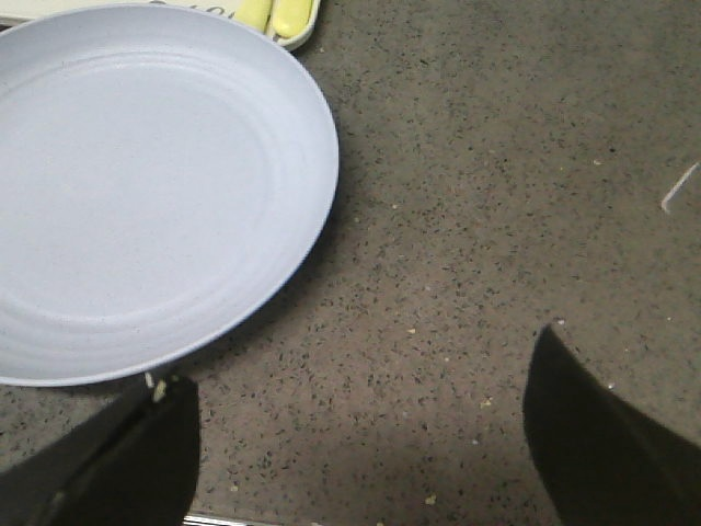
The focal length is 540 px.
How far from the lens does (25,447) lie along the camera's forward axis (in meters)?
0.22

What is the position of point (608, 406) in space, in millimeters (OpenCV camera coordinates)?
(42, 25, 88)

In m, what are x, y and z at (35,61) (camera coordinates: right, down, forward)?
(-0.176, -0.107, 0.308)

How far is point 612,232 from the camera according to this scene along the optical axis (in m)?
0.28

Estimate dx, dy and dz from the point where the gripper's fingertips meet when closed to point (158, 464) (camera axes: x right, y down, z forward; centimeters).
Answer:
(-3.6, 0.6, -2.0)

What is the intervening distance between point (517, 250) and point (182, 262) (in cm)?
16.9

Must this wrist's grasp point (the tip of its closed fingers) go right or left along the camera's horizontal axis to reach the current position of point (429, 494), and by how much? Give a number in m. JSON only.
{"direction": "right", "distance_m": 0.030}

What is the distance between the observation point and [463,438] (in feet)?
0.75

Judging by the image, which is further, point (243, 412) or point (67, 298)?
point (67, 298)

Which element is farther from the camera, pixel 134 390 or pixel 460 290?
pixel 460 290

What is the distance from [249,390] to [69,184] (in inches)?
5.91

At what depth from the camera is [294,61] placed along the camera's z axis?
0.29 m

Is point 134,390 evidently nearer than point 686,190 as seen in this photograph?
Yes

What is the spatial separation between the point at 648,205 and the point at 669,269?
0.04 meters

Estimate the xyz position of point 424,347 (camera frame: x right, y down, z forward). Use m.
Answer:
(0.036, 0.045, 0.250)

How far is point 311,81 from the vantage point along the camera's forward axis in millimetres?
287

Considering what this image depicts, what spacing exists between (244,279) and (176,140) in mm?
101

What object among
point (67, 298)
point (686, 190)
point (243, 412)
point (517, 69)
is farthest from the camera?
point (517, 69)

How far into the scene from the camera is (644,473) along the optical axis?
72 mm

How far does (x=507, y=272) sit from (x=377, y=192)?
0.263 ft

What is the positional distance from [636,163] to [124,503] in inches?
12.36

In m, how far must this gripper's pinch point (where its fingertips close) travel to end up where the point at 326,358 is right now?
0.13

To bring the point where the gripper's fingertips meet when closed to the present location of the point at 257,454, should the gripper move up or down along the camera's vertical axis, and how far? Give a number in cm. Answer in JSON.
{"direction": "down", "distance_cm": 5.2}

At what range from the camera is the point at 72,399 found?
0.765ft

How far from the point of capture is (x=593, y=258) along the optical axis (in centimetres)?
27.7

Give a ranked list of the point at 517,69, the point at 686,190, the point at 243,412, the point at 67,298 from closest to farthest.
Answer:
the point at 243,412 < the point at 67,298 < the point at 686,190 < the point at 517,69

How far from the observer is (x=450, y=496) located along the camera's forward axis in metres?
0.22
